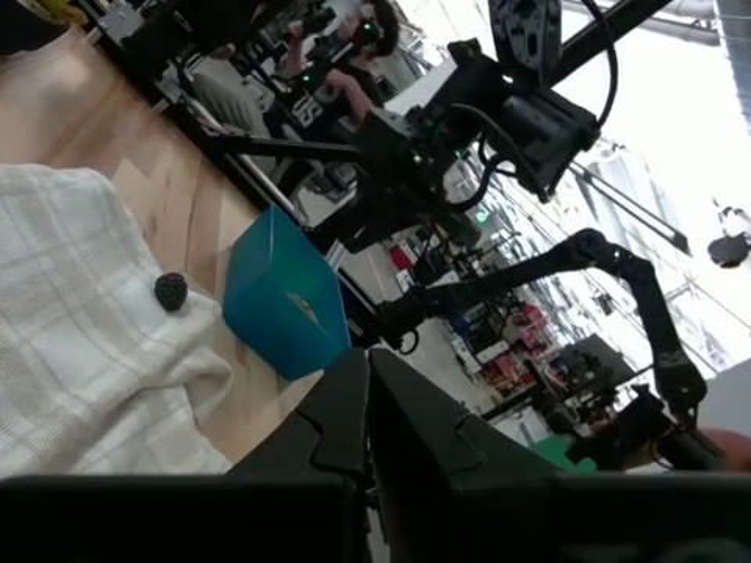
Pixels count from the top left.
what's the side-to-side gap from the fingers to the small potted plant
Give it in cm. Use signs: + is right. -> -26.5
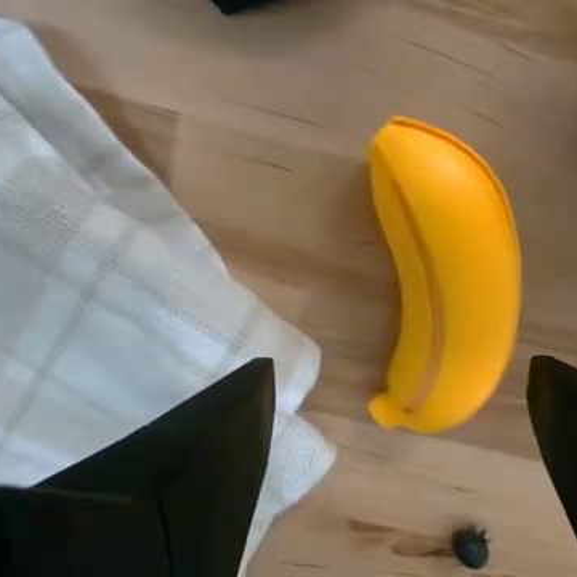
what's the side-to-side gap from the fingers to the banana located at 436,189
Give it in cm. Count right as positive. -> 0.9
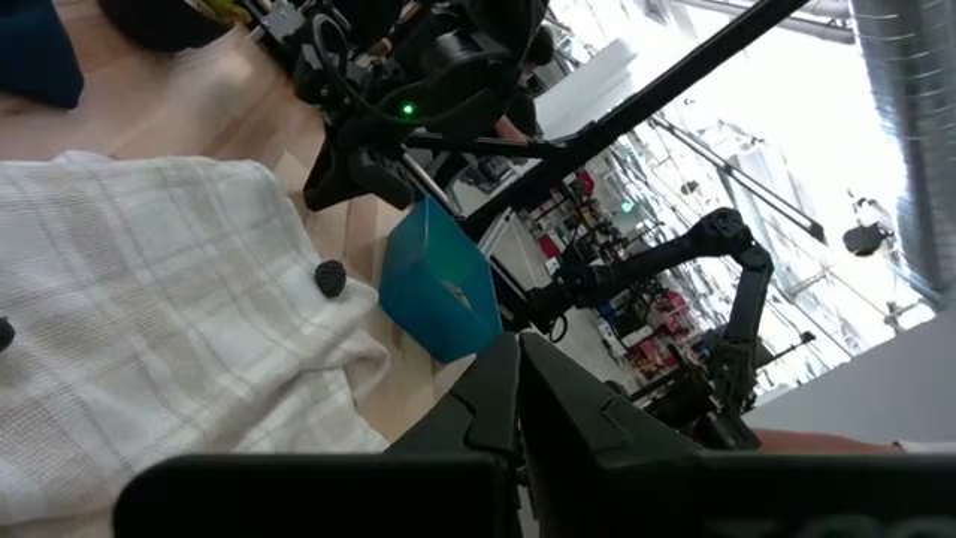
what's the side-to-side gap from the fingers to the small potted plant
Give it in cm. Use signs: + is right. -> -26.3
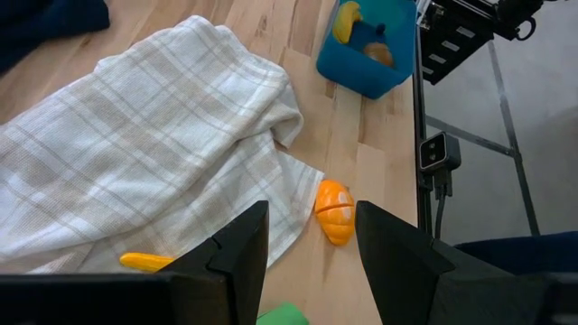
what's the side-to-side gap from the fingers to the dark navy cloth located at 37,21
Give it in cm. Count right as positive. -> -27.1
